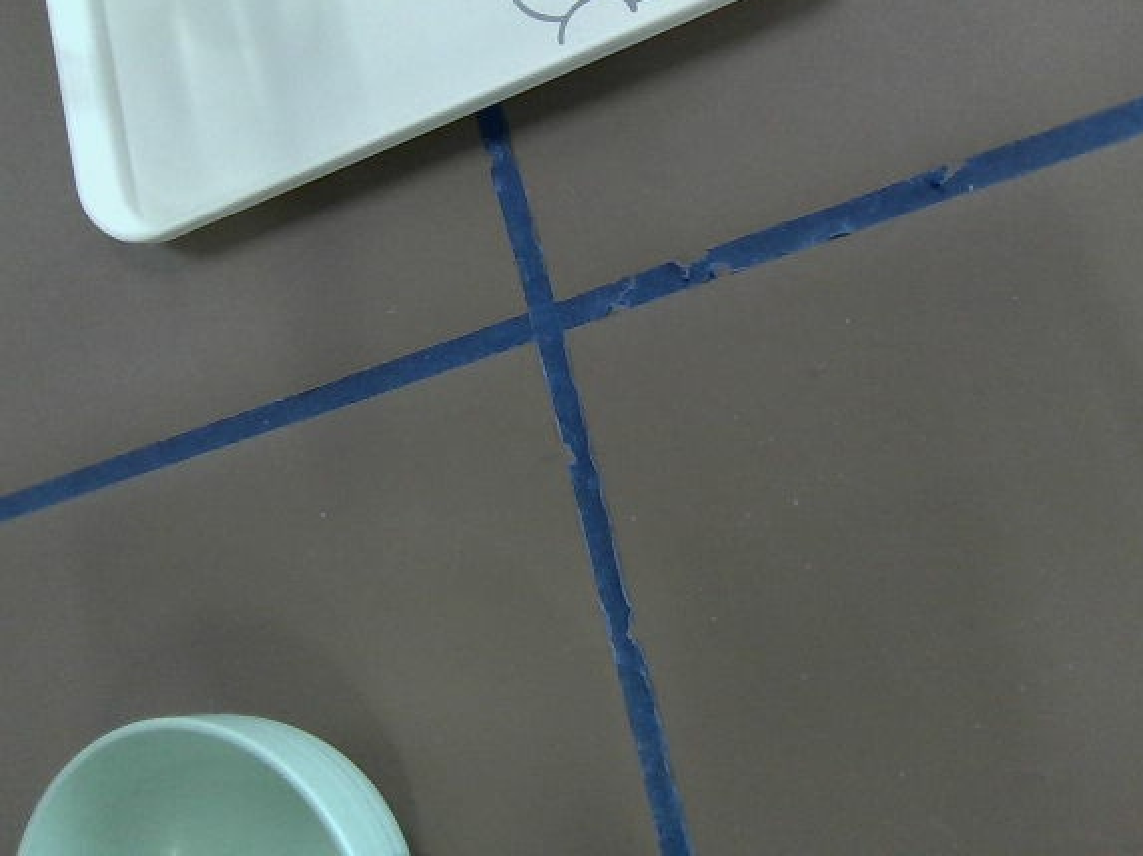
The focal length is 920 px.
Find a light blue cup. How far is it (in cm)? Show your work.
Pixel: (184, 785)
Edges: (50, 786), (370, 786)
Apparent span = 370 - 50 = 320 px
Actual span ≈ 9.8 cm
Depth = focal length × actual span / apparent span = 920 × 9.8 / 320 = 28.2 cm
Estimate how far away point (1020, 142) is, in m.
0.267
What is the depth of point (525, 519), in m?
0.305
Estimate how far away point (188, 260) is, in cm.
35.4
